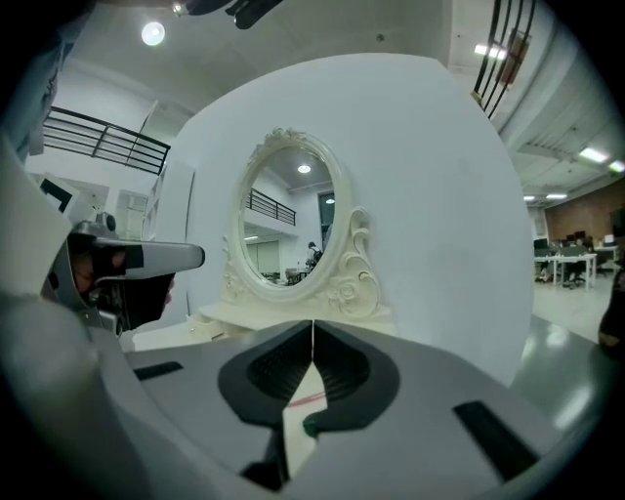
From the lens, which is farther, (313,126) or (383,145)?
(313,126)

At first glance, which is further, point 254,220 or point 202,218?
point 202,218

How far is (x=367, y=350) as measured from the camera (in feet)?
0.21

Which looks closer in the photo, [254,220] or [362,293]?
[362,293]

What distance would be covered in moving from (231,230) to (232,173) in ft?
1.19

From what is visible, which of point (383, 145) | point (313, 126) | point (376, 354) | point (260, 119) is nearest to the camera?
point (376, 354)

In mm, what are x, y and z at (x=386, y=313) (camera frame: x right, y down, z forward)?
(198, 177, 352)

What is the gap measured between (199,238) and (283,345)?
106.6 cm

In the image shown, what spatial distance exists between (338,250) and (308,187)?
0.28 m

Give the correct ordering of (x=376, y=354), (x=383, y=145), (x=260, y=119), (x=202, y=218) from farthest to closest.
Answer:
1. (x=202, y=218)
2. (x=260, y=119)
3. (x=383, y=145)
4. (x=376, y=354)

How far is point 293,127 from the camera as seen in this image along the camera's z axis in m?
0.54

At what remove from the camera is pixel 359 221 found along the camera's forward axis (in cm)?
39.8

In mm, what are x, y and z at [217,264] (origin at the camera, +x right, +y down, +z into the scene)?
(-531, 91, 737)

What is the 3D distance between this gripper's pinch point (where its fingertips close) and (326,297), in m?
0.34

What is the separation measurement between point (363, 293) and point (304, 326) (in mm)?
328

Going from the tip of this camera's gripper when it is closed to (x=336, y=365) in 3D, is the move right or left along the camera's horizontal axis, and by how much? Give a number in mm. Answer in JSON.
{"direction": "right", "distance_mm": 22}

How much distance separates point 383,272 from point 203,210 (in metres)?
1.08

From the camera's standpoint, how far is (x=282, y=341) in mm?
74

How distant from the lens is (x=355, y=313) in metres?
0.39

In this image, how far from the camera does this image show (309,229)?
51.6 cm

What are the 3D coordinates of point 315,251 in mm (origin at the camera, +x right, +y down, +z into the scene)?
(11, 12, 494)

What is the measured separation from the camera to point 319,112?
1.618ft

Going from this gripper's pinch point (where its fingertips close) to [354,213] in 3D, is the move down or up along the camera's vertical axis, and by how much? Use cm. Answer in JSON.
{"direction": "up", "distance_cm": 15.0}

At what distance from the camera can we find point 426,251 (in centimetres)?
34.2

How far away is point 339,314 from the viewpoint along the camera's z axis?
1.334 feet

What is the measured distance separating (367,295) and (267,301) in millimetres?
351

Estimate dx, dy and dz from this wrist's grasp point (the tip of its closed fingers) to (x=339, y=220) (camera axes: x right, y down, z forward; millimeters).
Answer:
(85, -134, 316)
